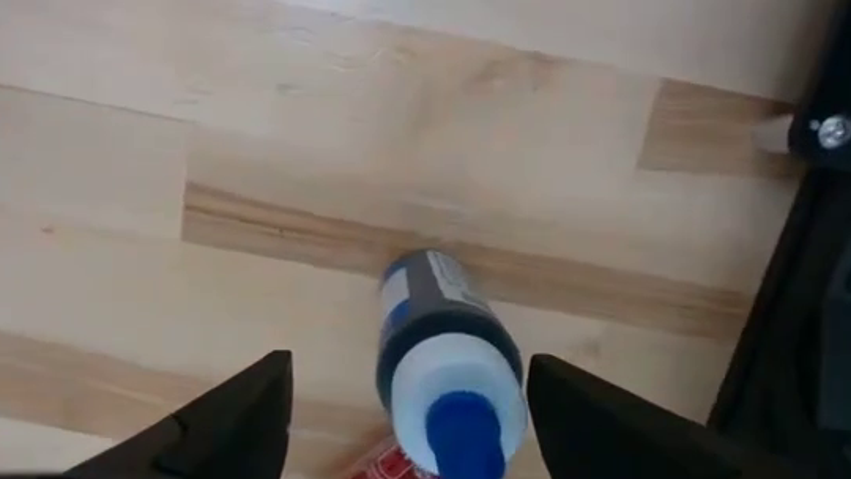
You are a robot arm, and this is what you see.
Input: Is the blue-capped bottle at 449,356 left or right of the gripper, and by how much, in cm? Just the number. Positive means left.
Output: -0.7
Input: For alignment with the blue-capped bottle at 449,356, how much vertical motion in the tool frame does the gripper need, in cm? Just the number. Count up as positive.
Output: 0.5
